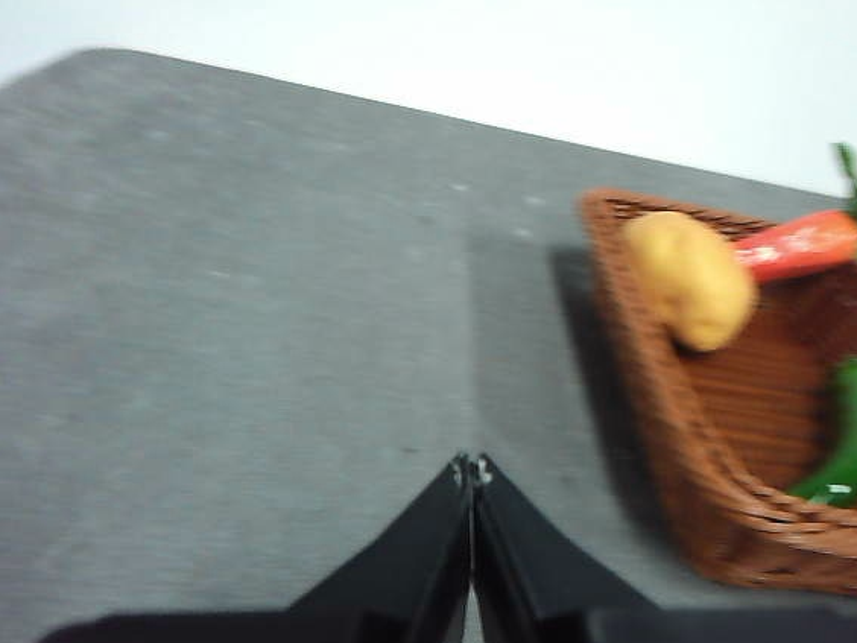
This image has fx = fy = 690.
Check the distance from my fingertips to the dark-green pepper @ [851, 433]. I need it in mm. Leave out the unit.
276
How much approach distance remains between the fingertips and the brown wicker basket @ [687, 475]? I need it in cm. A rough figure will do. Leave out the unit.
11
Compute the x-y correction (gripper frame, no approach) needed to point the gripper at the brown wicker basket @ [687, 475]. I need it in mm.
75 right / 60 down
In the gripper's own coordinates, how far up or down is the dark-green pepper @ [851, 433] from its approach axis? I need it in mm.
88 down
